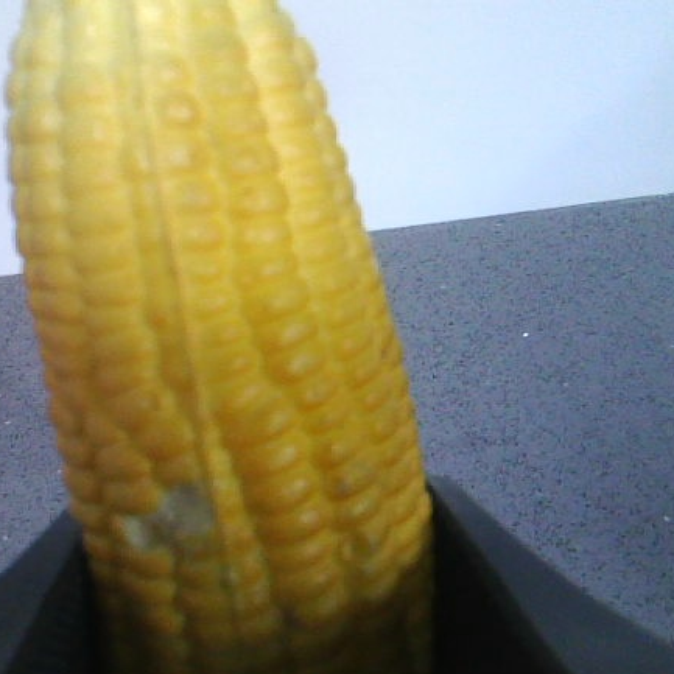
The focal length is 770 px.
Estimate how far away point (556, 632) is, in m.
0.08
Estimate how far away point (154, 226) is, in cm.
8.5
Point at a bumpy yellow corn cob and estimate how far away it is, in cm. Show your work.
Pixel: (231, 408)
Endpoints: (51, 406), (396, 337)
Apparent size = sqrt((396 - 51)^2 + (406 - 337)^2) = 352 px
Real size ≈ 4.3 cm
Distance = focal length * real size / apparent size = 770 * 4.3 / 352 = 9.4 cm
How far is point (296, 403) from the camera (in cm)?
8.9
